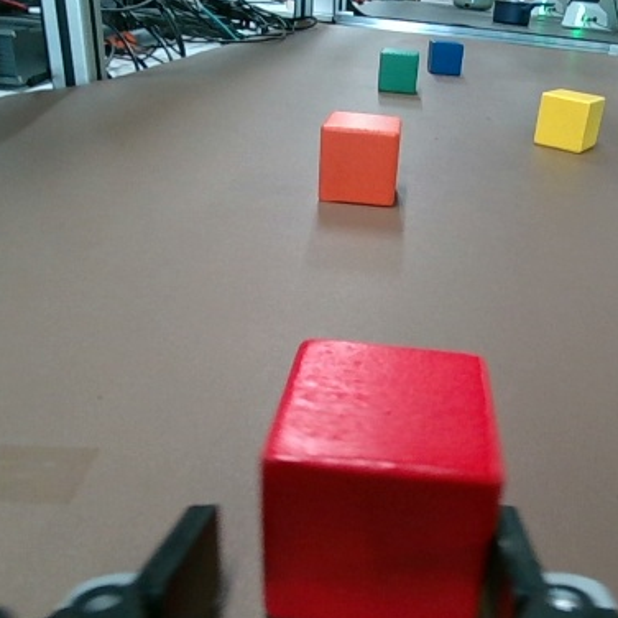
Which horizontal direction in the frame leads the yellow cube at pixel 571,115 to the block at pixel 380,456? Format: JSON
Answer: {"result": "left"}
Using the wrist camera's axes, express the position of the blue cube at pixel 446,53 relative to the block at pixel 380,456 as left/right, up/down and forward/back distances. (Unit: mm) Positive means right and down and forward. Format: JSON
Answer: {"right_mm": 90, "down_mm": -419, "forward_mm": 897}
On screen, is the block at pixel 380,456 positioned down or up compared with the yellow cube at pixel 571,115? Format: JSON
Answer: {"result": "down"}
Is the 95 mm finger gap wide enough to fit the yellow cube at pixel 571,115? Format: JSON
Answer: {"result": true}
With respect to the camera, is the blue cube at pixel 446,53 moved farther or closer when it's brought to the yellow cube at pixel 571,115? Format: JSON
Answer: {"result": "closer"}
